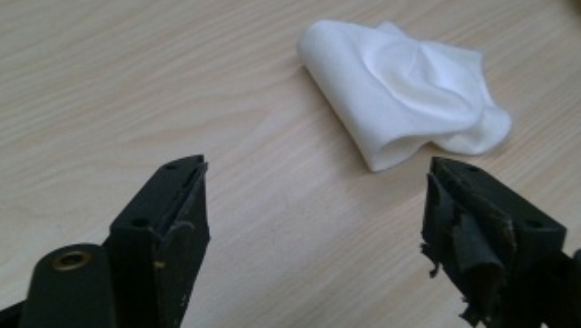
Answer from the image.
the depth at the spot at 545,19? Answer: 26.0 cm
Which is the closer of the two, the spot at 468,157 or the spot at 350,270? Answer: The spot at 350,270
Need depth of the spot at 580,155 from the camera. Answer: 19.5 cm
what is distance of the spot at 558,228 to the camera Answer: 7.0 cm
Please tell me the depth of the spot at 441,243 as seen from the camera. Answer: 9.4 cm
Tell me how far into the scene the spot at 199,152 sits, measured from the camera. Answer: 18.6 cm
